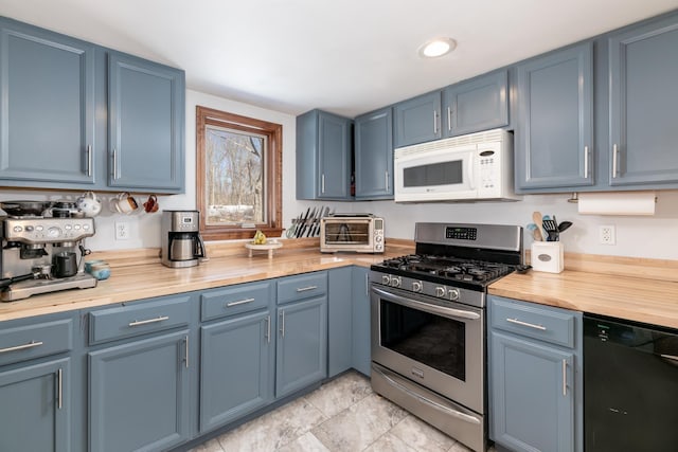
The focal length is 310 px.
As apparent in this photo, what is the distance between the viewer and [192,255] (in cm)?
208

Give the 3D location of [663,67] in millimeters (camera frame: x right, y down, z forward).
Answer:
(1537, -752, 1476)

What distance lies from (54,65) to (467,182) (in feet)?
7.91

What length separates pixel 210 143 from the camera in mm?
2557

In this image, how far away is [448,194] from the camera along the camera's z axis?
85.6 inches

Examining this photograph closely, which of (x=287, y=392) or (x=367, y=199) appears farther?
(x=367, y=199)

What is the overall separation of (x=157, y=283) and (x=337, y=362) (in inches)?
54.8

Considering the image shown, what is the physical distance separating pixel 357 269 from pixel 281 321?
70 centimetres

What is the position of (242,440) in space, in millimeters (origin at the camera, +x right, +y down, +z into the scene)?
(-556, 1233, 1787)

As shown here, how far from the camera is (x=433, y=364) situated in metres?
1.88

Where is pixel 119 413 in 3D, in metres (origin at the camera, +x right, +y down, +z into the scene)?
(-1.02, 0.87, 1.44)

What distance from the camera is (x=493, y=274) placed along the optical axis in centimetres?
180

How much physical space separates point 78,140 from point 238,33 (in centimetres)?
102

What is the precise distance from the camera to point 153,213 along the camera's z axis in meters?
2.20

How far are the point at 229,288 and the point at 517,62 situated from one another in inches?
86.6

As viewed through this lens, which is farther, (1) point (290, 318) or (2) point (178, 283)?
(1) point (290, 318)

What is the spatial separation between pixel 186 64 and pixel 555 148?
2.26 metres

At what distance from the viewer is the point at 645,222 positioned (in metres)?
1.75

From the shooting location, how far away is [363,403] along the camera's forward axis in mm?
2137

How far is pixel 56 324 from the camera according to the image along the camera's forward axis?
129cm

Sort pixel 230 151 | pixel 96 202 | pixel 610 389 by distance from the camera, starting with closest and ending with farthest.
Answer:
pixel 610 389 → pixel 96 202 → pixel 230 151

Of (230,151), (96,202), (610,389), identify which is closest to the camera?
(610,389)

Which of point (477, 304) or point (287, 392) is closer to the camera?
point (477, 304)
